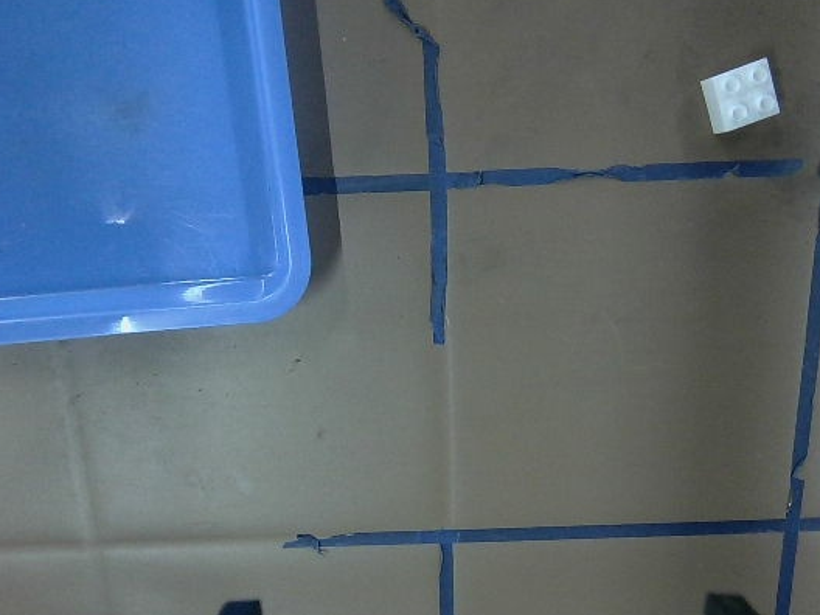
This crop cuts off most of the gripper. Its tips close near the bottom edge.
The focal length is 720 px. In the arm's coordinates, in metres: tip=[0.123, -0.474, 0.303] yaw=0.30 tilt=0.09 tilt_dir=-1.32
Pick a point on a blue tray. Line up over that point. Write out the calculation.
Blue tray: pixel (114, 182)
Where the gripper would land: (446, 348)
Error right in the picture: about -0.200 m
Error up in the picture: about 0.107 m
Picture right, in the arm's axes = (cos(yaw), sin(yaw)) = (cos(0.30), sin(0.30)) = (0.955, 0.296)
Picture up, in the arm's axes = (-sin(yaw), cos(yaw)) = (-0.296, 0.955)
Move = error right * picture right + error up * picture up = -0.200 * (0.955, 0.296) + 0.107 * (-0.296, 0.955) = (-0.223, 0.043) m
Target = tip + move = (0.123, -0.474) + (-0.223, 0.043) = (-0.100, -0.431) m
Length of the move = sqrt((-0.223)^2 + 0.043^2) = 0.227 m
Lined up already (within 0.02 m)? 0.227 >= 0.02, so no
